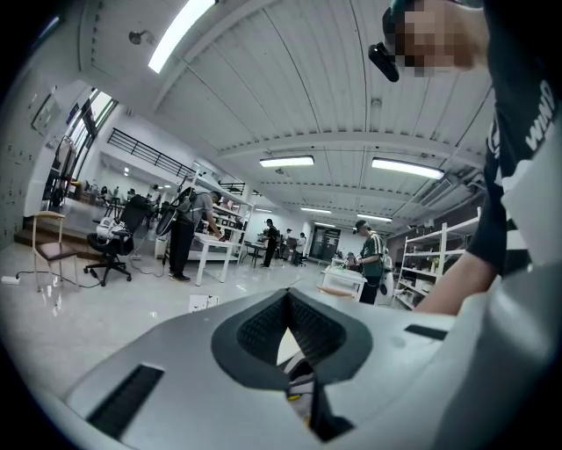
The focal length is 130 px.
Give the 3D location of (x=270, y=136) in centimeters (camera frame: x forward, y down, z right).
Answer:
(236.2, -172.9, -21.9)

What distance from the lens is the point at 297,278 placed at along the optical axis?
3.80 meters

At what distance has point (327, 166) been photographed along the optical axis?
9.399 ft

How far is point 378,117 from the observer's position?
1295 millimetres

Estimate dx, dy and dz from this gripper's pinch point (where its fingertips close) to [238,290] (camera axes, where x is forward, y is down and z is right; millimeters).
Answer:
(2034, 1142, -780)

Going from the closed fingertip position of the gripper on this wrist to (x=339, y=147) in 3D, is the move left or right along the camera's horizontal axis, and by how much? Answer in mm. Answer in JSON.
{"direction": "right", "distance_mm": 1063}

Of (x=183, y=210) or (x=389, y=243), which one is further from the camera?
(x=389, y=243)

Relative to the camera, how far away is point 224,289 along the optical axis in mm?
2026

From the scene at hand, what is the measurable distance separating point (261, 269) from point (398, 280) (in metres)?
4.46

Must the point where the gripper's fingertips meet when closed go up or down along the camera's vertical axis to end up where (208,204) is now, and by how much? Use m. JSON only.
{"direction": "up", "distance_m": 0.350}

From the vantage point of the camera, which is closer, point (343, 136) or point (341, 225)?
point (343, 136)

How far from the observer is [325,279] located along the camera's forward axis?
1.83 metres

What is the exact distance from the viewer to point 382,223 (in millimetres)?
4608

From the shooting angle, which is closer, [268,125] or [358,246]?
[268,125]

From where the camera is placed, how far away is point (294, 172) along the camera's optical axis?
355.1 centimetres

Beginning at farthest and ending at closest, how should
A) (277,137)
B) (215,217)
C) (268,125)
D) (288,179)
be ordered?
(288,179) > (215,217) > (277,137) > (268,125)

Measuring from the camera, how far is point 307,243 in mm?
5144

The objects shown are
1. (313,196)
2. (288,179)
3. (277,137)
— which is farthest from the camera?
(313,196)

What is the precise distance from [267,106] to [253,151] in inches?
42.94

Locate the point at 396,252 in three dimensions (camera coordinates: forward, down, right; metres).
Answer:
(4.347, 1.201, 4.667)

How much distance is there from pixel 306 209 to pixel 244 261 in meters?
2.84

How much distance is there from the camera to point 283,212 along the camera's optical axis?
16.584ft

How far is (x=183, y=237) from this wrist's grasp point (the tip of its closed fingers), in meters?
2.21

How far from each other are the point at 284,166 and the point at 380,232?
15.575 feet

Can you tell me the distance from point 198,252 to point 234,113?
3.29 metres

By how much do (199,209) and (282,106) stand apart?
201.7cm

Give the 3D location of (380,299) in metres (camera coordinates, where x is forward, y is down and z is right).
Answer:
(3.054, 2.245, 2.909)
